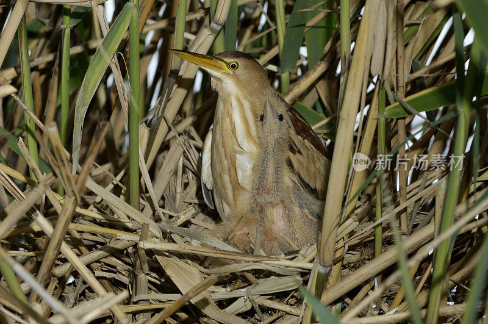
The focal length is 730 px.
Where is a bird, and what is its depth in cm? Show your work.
Position in the image: (245, 140)
Edge pixels: (212, 55), (308, 214)
Size in pixels = √((308 − 212)² + (214 − 55)²) = 186 px
True size ≈ 14.8 cm
Depth = focal length × true size / size in pixels = 730 × 14.8 / 186 = 58.1 cm
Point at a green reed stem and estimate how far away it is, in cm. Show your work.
Position in the image: (27, 91)
Edge pixels: (24, 14), (34, 178)
Size in pixels = √((34 − 24)² + (178 − 14)²) = 164 px
True size ≈ 11.2 cm
Depth = focal length × true size / size in pixels = 730 × 11.2 / 164 = 49.9 cm
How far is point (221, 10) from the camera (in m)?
0.52
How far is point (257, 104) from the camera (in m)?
0.57
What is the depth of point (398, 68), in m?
0.49
